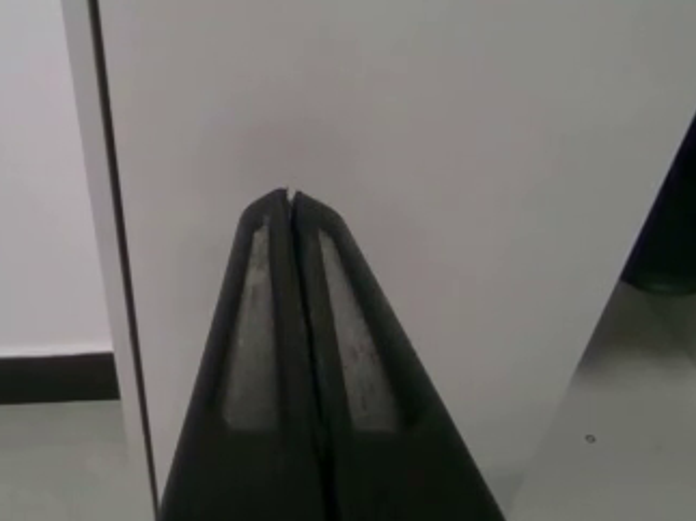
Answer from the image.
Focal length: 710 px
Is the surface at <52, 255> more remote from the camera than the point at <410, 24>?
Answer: yep
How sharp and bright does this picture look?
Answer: It is rather soft and dim, with muted colours.
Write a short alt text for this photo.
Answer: A closed black two-fingered gripper points at a plain pale panel above a light floor.
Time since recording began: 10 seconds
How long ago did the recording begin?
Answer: 10 seconds ago
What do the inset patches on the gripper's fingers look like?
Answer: Grey and scuffed
